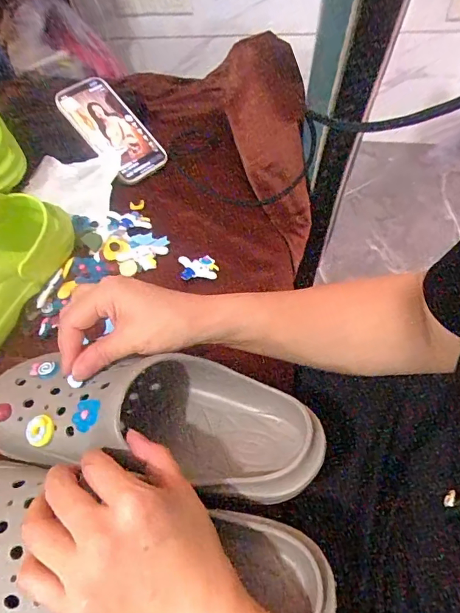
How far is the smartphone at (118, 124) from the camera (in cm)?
64.2
